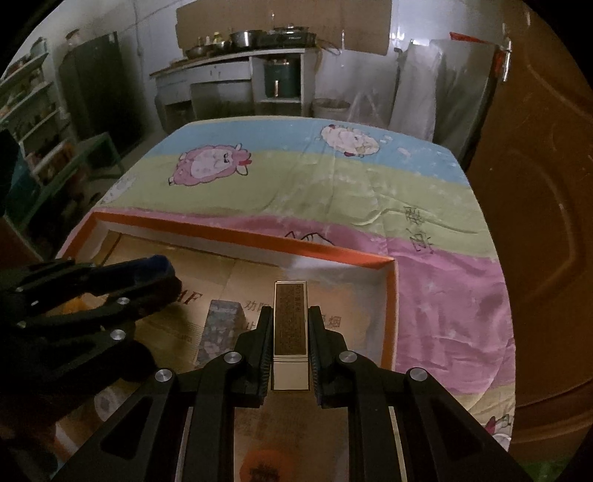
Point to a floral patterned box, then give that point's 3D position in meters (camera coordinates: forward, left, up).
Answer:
(220, 330), at (0.119, 0.040, -0.043)

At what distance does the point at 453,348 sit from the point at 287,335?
0.125 metres

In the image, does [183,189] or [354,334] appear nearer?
[354,334]

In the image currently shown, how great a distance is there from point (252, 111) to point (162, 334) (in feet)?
5.663

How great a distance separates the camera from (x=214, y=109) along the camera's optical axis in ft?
4.958

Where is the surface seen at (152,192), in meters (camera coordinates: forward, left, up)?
(0.243, 0.177, 0.077)

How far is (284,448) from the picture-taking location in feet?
0.309

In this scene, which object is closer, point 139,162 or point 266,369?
point 266,369

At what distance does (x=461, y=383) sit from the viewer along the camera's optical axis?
0.354ft

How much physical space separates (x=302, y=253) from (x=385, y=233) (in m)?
0.087

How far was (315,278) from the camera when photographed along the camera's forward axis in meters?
0.157

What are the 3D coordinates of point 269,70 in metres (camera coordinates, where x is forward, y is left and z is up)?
(1.114, 0.149, 1.169)

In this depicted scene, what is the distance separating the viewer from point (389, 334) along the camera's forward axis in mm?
109

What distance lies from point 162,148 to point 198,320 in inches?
13.51

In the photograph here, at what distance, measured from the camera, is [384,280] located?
0.437ft

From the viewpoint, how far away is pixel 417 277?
0.529ft

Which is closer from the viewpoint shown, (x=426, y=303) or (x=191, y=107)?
(x=426, y=303)

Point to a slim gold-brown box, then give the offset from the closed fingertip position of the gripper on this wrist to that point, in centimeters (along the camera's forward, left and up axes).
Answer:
(290, 326), offset (-2.5, 0.2, 0.2)

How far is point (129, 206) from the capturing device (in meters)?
0.230
